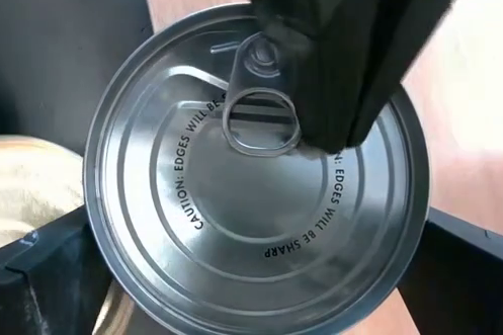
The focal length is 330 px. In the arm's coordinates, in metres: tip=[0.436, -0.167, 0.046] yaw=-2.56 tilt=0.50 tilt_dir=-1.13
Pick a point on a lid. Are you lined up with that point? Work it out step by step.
Lid: at (258, 245)
Going straight down, the gripper lands at: (256, 209)
Offset right in the picture ≈ -0.005 m
Offset up in the picture ≈ -0.008 m
Picture right, in the arm's axes = (cos(yaw), sin(yaw)) = (cos(-2.56), sin(-2.56)) = (-0.836, -0.549)
Picture up, in the arm's axes = (-sin(yaw), cos(yaw)) = (0.549, -0.836)
Move = offset right · picture right + offset up · picture up = -0.005 · (-0.836, -0.549) + (-0.008) · (0.549, -0.836) = (0.000, 0.009) m
New position = tip + move = (0.436, -0.167) + (0.000, 0.009) = (0.436, -0.158) m
Length of the move = √(0.000² + 0.009²) = 0.009 m
Lined up (within 0.02 m)? 0.009 < 0.02, so yes
